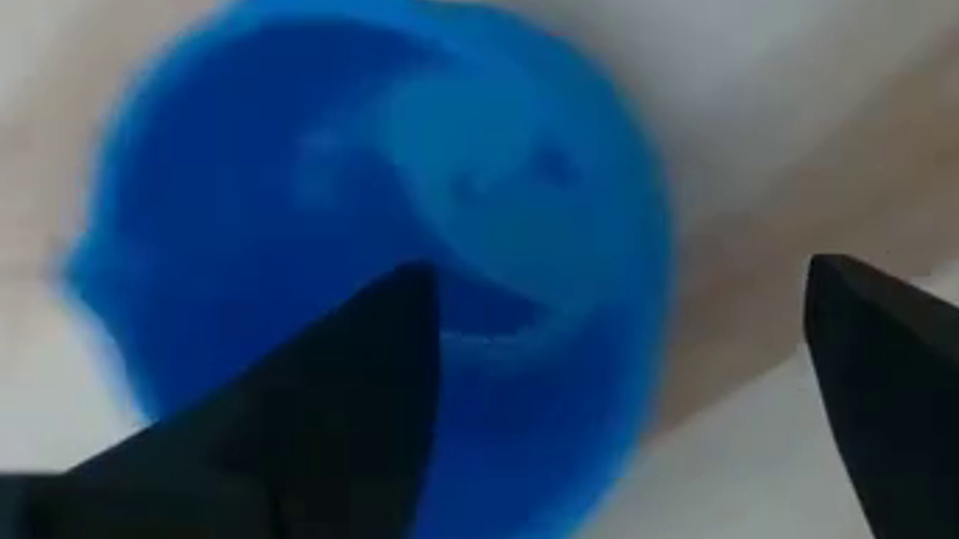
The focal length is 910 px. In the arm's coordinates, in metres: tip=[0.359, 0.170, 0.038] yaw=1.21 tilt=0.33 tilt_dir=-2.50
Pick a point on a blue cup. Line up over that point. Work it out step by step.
Blue cup: pixel (370, 129)
Going straight down, the gripper lands at: (672, 210)
Gap right in the image ≈ -0.051 m
Gap up in the image ≈ 0.013 m
Image right, in the arm's axes = (cos(yaw), sin(yaw)) = (cos(1.21), sin(1.21)) = (0.353, 0.936)
Image up, in the arm's axes = (-sin(yaw), cos(yaw)) = (-0.936, 0.353)
Move = gap right × image right + gap up × image up = -0.051 × (0.353, 0.936) + 0.013 × (-0.936, 0.353) = (-0.030, -0.043) m
Goal = tip + move = (0.359, 0.170) + (-0.030, -0.043) = (0.329, 0.127) m
Length of the move = √((-0.030)² + (-0.043)²) = 0.052 m
Already lined up (within 0.02 m)? 0.052 ≥ 0.02, so no
